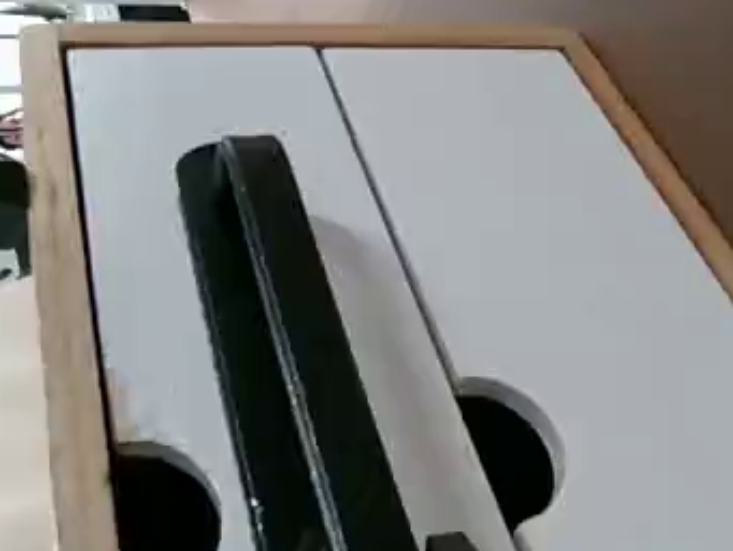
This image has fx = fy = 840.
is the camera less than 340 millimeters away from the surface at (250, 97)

Yes.

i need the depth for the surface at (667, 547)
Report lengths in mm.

190

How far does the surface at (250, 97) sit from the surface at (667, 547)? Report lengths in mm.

179

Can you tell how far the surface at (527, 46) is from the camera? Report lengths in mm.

327

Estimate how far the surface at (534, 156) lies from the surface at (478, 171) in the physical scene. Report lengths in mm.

24

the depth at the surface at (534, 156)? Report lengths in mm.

280

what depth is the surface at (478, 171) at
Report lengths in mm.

269

